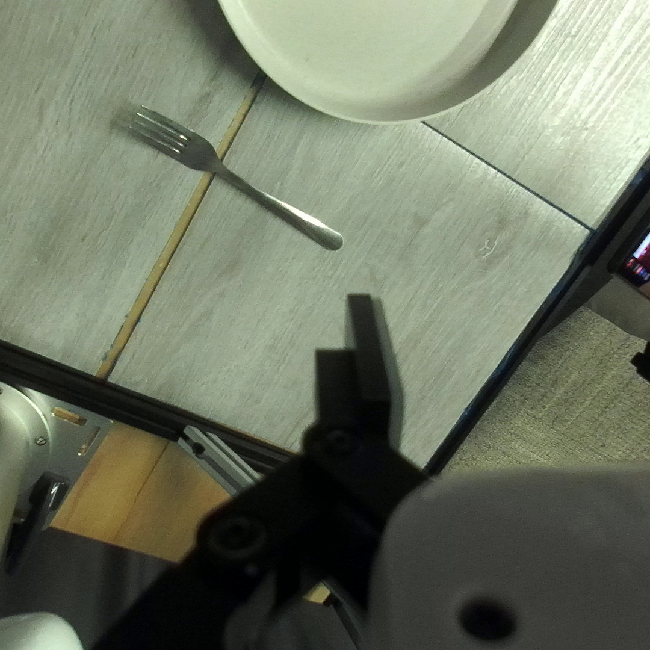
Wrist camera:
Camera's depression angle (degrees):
63 degrees
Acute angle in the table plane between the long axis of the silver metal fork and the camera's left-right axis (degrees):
34 degrees
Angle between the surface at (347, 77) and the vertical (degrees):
87 degrees
